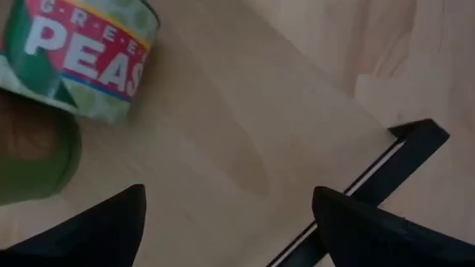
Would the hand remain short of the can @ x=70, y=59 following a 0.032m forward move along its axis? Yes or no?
no
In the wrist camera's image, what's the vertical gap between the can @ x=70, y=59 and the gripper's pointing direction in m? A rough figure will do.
up 0.05m
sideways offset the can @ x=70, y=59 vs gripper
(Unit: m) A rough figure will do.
left 0.07m
